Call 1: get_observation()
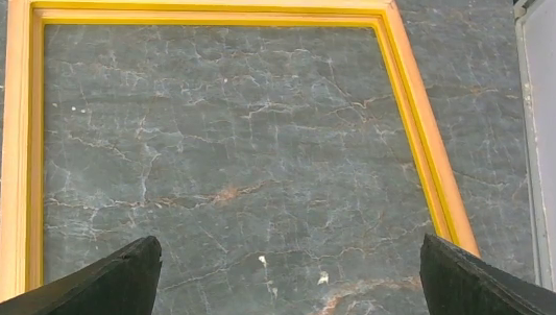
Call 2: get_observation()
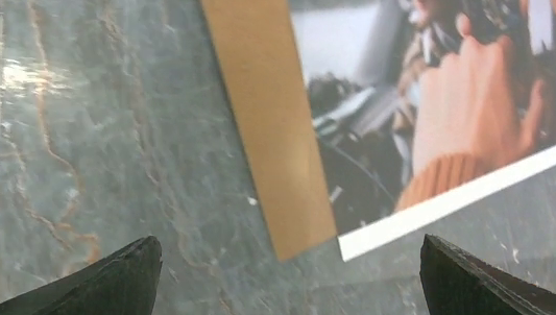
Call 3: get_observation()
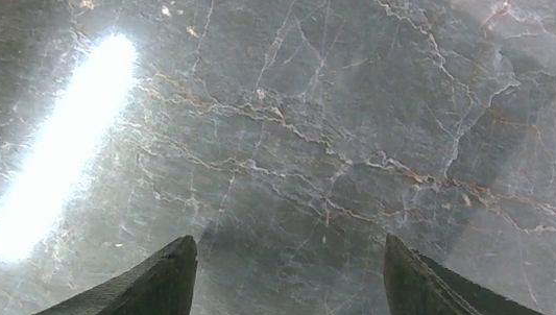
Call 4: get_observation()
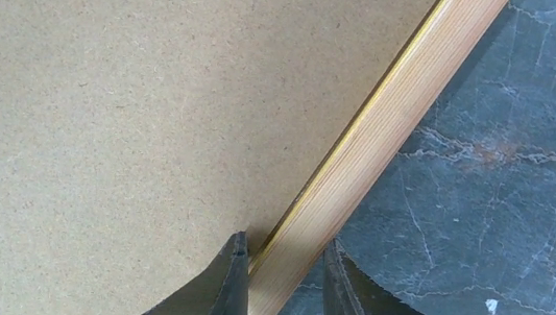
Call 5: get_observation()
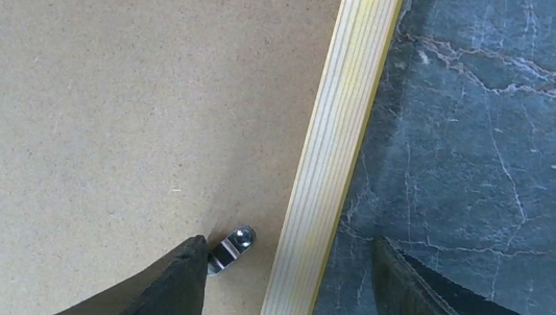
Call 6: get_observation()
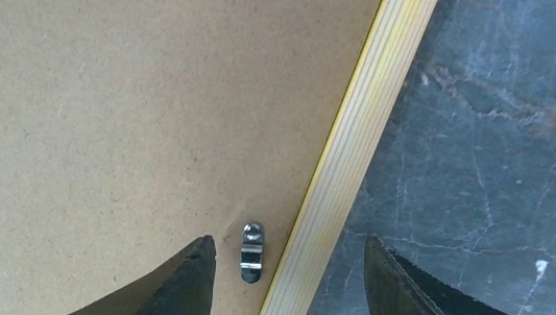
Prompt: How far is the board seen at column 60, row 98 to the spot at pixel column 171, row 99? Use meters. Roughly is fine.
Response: 0.04 m.

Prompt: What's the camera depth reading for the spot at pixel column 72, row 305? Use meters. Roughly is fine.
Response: 0.17 m.

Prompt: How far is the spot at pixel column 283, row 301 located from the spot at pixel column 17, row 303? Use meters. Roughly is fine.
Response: 0.10 m.

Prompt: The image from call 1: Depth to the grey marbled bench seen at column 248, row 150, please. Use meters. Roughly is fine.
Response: 0.37 m.

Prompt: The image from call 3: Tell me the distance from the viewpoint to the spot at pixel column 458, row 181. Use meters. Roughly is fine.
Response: 0.15 m.

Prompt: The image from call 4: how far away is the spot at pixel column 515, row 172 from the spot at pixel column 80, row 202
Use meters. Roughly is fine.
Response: 0.15 m.

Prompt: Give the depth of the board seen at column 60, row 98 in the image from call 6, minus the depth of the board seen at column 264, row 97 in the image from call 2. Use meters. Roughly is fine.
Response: -0.10 m.

